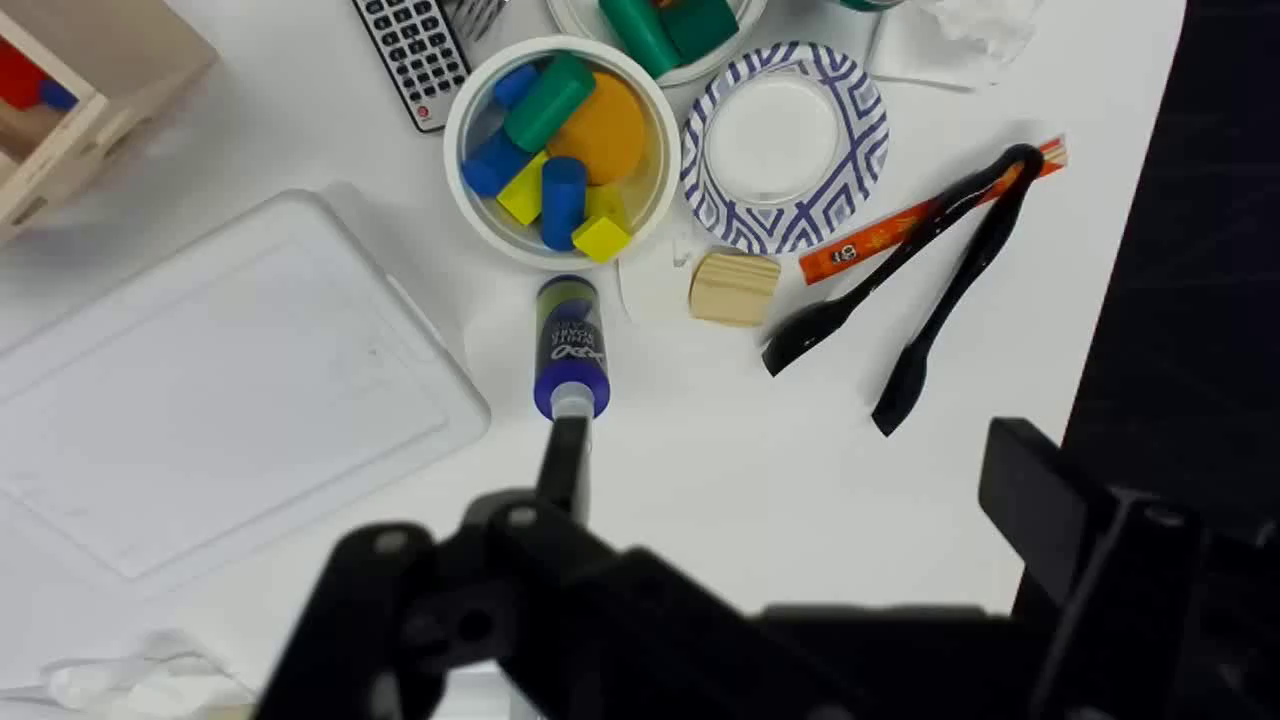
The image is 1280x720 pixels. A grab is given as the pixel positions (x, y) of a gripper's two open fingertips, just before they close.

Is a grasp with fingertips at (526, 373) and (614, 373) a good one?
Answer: Yes

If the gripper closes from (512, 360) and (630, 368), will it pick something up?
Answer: Yes

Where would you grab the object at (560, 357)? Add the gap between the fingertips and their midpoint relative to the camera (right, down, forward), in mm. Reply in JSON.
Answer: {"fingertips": [[510, 368], [631, 368]], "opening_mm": 81, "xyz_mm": [-50, 4, 494]}

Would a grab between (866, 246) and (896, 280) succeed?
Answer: Yes

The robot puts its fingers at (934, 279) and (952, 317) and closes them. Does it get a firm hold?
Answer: Yes

